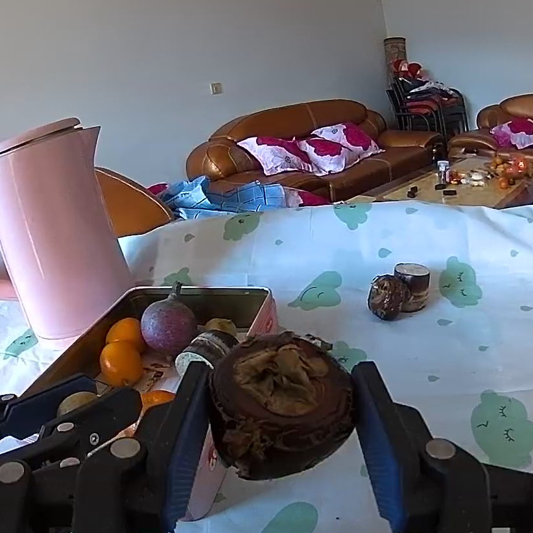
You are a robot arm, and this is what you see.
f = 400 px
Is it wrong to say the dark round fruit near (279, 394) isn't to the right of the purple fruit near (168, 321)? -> Yes
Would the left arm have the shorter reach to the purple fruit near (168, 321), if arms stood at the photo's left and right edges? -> Yes
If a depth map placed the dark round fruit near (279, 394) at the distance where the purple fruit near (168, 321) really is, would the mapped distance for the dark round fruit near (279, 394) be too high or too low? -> Too high
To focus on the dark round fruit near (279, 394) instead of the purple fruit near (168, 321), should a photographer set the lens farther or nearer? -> Nearer
